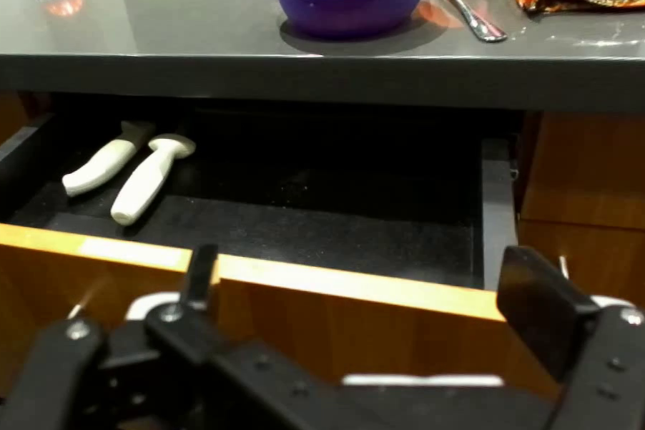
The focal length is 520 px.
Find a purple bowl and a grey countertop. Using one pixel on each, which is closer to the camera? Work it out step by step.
Purple bowl: at (349, 16), depth ≈ 41.2 cm
Grey countertop: at (164, 31), depth ≈ 50.8 cm
Comparison: 41.2 < 50.8
Closer to the camera: purple bowl
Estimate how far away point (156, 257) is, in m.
0.316
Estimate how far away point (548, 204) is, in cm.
45.7
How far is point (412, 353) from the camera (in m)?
0.288
